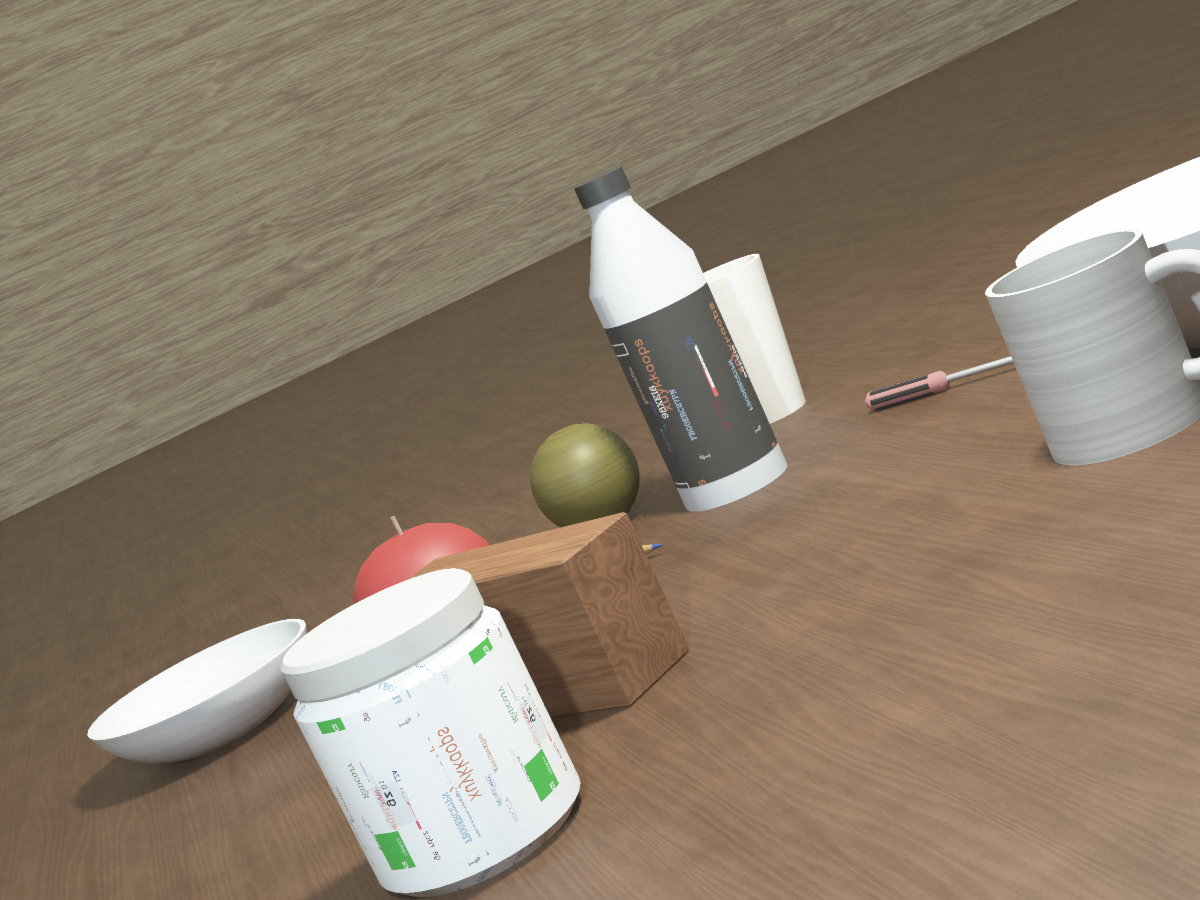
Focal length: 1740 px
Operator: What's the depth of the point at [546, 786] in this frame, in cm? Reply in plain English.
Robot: The distance between the camera and the point at [546, 786] comes out to 63.5 cm.
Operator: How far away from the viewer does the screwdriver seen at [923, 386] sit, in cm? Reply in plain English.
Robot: Along the camera's viewing axis, the screwdriver seen at [923, 386] is 101.6 cm out.
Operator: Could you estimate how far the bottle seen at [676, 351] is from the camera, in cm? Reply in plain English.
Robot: The bottle seen at [676, 351] appears at a camera distance of 97.1 cm.
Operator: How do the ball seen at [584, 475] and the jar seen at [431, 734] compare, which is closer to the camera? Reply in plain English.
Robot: In this photo, of the ball seen at [584, 475] and the jar seen at [431, 734], the one closer to the camera is the jar.
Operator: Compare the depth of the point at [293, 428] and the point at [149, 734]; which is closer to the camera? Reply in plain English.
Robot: In the comparison between the point at [293, 428] and the point at [149, 734], the closer to the camera is the point at [149, 734].
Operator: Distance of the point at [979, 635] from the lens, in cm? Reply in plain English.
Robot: Relative to the camera, the point at [979, 635] sits at a depth of 64.2 cm.
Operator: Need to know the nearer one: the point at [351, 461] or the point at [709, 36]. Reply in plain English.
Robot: Weighing the point at [351, 461] against the point at [709, 36] for camera distance, the nearer is the point at [351, 461].
